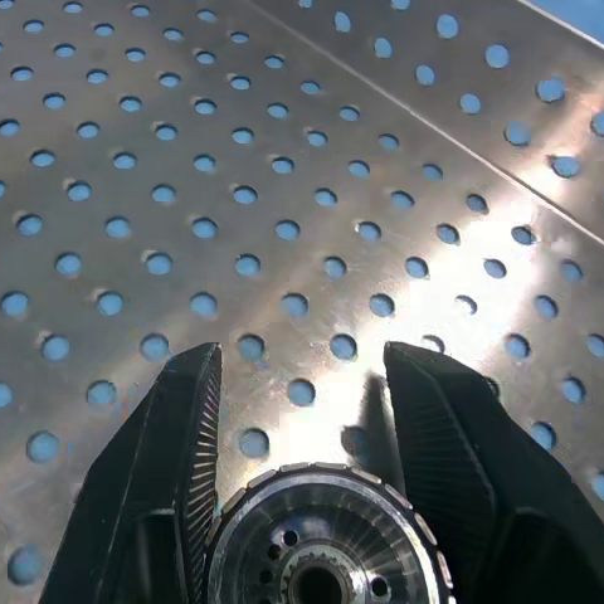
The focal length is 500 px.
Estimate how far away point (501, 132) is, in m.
0.152
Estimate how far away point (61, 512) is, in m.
0.099
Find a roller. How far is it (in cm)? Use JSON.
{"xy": [324, 540], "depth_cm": 7.6}
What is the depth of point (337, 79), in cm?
15.8
